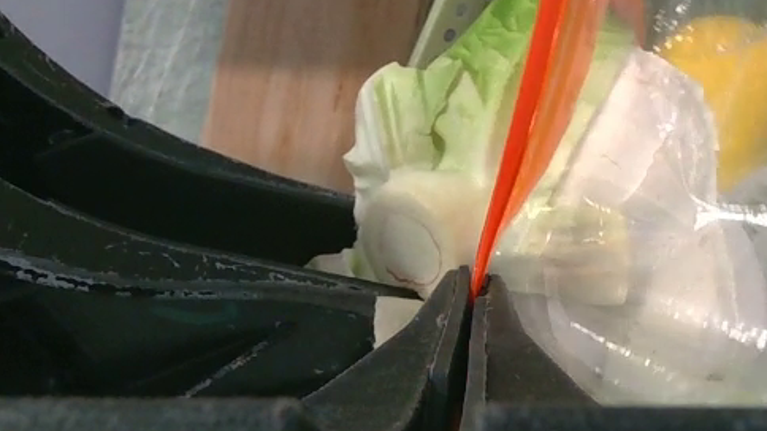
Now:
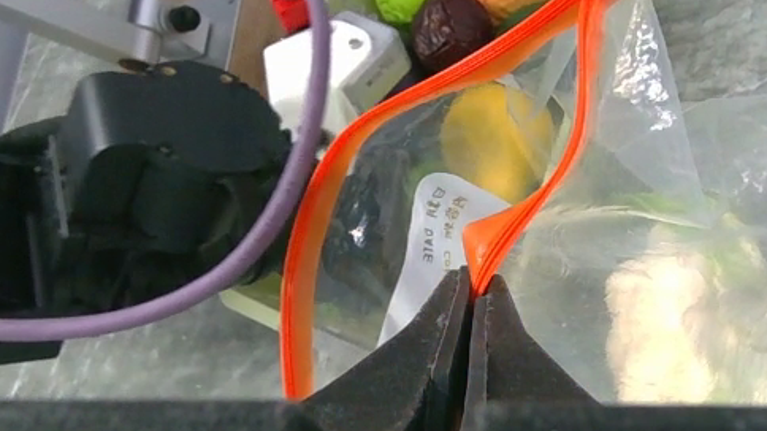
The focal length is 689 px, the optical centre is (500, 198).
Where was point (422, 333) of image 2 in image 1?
on the gripper
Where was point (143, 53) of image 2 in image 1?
out of view
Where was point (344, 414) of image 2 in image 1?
on the gripper
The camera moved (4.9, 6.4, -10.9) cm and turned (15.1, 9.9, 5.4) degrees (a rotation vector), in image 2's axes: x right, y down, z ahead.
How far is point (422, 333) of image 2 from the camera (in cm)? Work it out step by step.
Same point in image 1: it moves with the camera, so can't triangulate
Depth ~ 10.5 cm
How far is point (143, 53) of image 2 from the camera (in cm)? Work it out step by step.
Same point in image 1: out of view, so can't triangulate
Depth ~ 56.7 cm
